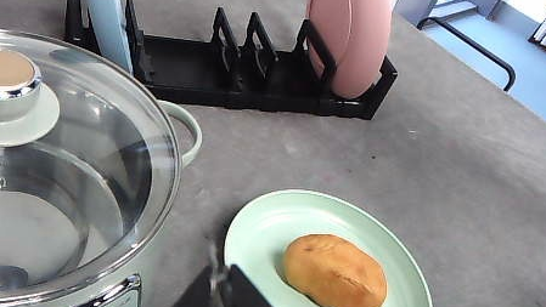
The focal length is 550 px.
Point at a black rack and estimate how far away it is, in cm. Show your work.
Position in the image: (219, 73)
Edge pixels: (251, 108), (263, 26)
Size in the image = √((263 − 251)² + (108 − 26)²) = 83 px
True size ≈ 11.3 cm
Depth = focal length × true size / size in the image = 550 × 11.3 / 83 = 74.9 cm
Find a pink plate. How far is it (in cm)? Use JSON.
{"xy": [349, 3], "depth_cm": 64.1}
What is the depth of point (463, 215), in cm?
67.2
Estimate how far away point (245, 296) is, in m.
0.093
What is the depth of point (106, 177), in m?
0.477
